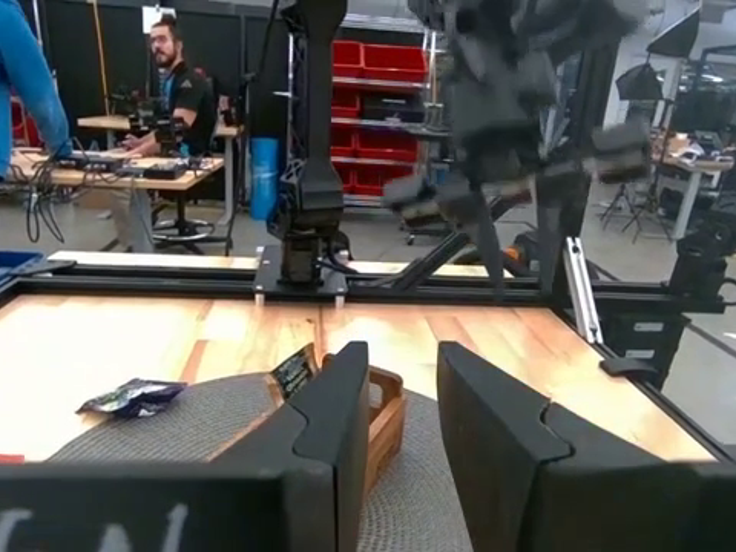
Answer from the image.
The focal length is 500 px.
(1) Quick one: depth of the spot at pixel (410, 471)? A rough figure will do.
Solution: 378 millimetres
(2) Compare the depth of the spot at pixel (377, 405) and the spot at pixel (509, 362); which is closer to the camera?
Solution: the spot at pixel (377, 405)
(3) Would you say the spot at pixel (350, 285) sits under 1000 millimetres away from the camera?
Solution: yep
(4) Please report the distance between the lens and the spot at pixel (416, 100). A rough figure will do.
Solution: 4019 millimetres
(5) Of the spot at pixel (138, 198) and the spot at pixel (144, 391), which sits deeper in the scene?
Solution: the spot at pixel (138, 198)
